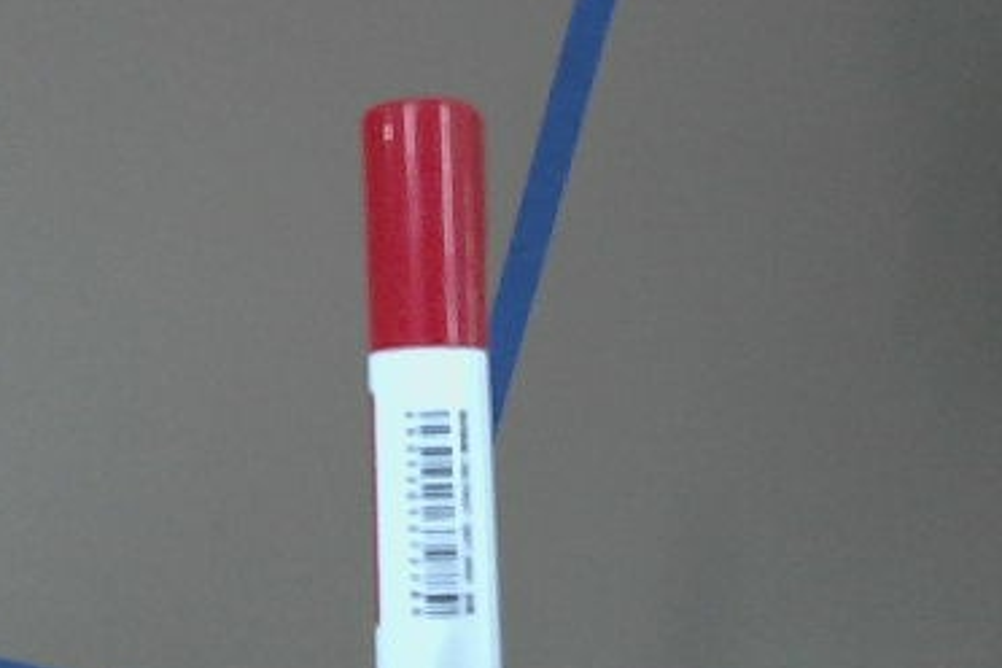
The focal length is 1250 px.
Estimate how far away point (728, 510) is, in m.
0.356
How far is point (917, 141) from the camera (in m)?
0.332
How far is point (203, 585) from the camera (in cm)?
36.0
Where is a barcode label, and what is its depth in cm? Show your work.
Pixel: (437, 453)
Edges: (435, 410), (442, 617)
Apparent size = sqrt((442 - 435)**2 + (617 - 410)**2) = 207 px
Real size ~ 2.3 cm
Depth = focal length * real size / apparent size = 1250 * 2.3 / 207 = 13.9 cm
